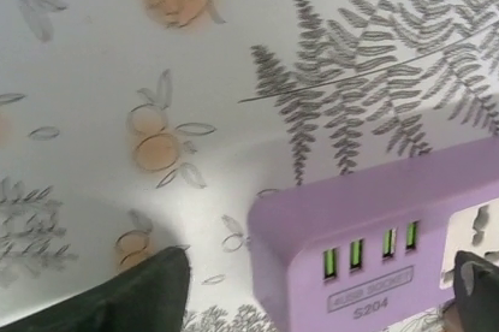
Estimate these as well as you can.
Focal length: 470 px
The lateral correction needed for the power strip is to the right.
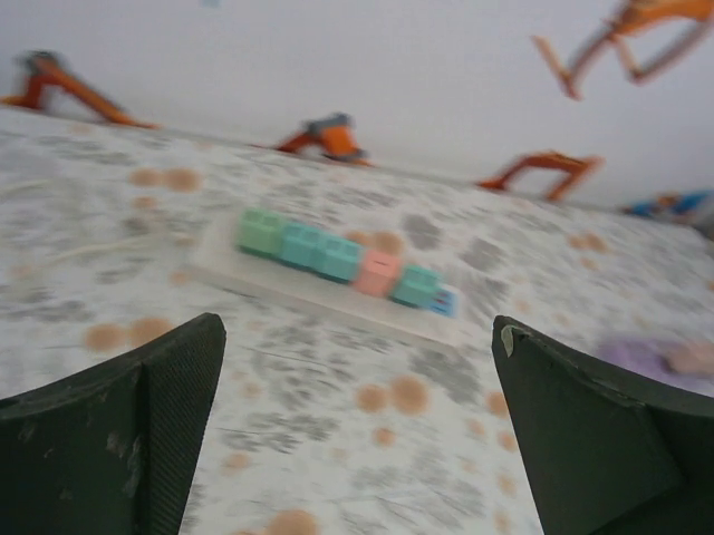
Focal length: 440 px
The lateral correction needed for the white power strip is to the left.
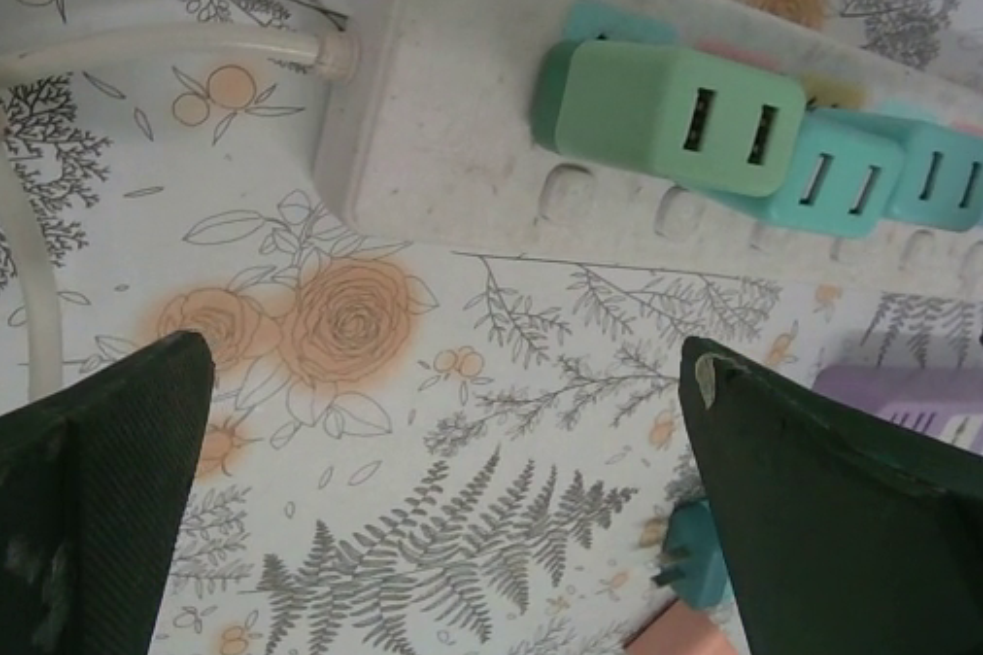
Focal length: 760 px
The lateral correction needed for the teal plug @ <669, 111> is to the right.
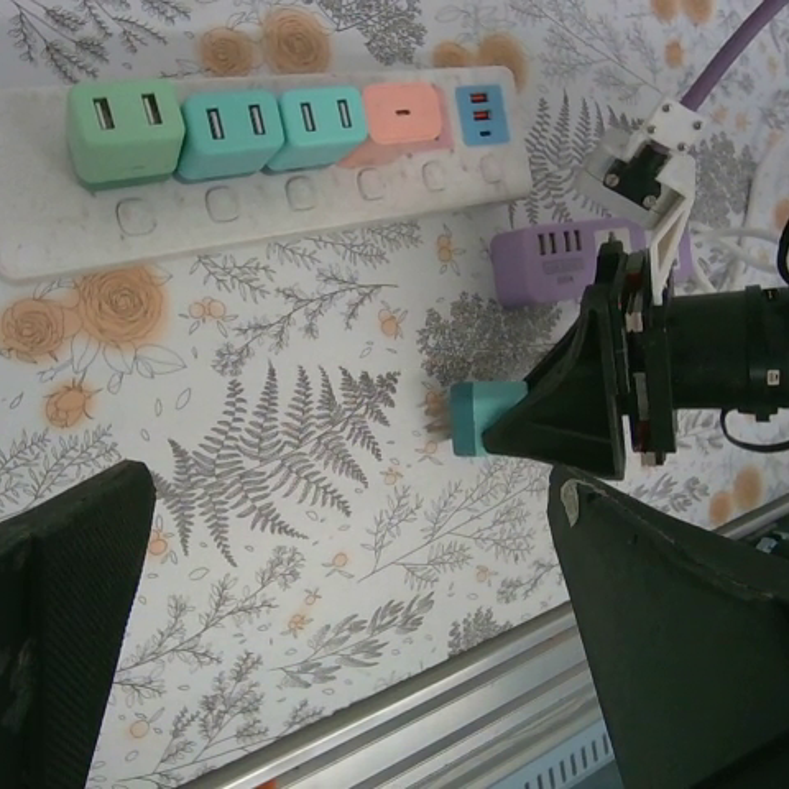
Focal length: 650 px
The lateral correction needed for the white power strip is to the left.
